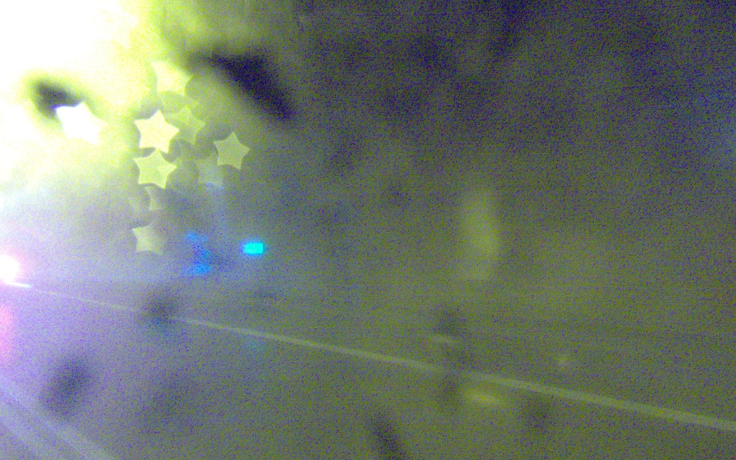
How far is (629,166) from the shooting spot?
7.91 meters

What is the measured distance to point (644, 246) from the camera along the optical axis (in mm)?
7732

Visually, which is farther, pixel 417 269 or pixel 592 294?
pixel 417 269

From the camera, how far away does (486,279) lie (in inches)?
373

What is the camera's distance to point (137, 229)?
65.1 ft

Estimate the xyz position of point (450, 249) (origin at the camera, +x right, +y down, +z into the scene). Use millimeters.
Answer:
(1826, 413, 10233)

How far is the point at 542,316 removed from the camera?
27.5 ft

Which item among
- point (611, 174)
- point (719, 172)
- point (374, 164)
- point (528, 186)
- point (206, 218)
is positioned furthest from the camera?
point (206, 218)

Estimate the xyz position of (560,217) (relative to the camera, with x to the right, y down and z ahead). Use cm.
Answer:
(361, -23, 870)

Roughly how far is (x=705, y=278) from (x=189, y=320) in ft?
30.3

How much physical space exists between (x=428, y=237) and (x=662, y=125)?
490cm

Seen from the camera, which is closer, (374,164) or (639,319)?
(639,319)

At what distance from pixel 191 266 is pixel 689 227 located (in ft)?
49.8

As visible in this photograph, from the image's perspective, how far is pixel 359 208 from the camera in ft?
39.4

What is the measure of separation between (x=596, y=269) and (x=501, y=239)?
1881mm

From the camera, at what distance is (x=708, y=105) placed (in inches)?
279

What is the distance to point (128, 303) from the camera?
12.4 meters

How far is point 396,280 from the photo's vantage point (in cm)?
1111

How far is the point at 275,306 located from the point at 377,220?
10.8 feet

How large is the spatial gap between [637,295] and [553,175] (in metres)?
2.53

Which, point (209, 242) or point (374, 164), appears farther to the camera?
point (209, 242)

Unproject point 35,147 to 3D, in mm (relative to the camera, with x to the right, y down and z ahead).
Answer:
(-11553, -2788, 16228)

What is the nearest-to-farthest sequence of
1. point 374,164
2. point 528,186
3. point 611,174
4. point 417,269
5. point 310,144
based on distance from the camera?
point 611,174 → point 528,186 → point 417,269 → point 374,164 → point 310,144
